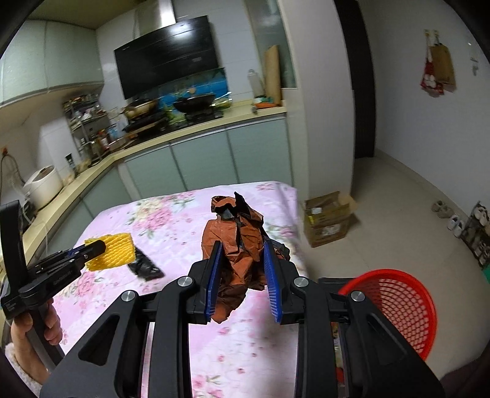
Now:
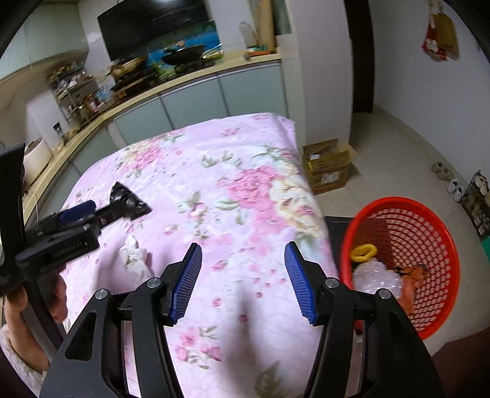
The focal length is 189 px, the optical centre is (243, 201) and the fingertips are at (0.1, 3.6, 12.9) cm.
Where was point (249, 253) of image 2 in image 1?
[248, 323]
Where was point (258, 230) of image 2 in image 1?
[257, 306]
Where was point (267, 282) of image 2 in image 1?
[261, 346]
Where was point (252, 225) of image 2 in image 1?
[251, 301]
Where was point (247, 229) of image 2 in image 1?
[247, 304]
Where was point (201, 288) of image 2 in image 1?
[208, 347]
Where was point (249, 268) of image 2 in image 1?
[247, 335]
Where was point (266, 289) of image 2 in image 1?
[259, 351]
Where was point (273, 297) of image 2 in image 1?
[265, 357]
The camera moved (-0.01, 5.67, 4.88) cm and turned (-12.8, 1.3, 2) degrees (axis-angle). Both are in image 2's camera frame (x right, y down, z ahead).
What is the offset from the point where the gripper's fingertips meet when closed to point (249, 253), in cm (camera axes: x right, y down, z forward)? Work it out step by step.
Same point in image 1: (248, 323)
Lens distortion: too large to triangulate
Depth ≈ 19.9 cm
Right of the camera ≈ 0.7 cm
Down from the camera ≈ 5.7 cm
From the fingertips = (right, down, depth) - fingertips = (0.7, 5.7, 19.9) - (0.1, 3.6, 12.9) = (0.6, 2.1, 7.0) cm
Between the fingers? no
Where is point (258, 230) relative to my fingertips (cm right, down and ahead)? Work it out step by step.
Same point in image 1: (257, 306)
Lens distortion: too large to triangulate
Depth ≈ 21.3 cm
Right of the camera ≈ 1.8 cm
Down from the camera ≈ 3.4 cm
From the fingertips = (right, down, depth) - fingertips = (1.8, 3.4, 21.3) - (0.1, 3.6, 12.9) = (1.7, -0.2, 8.4) cm
Between the fingers? no
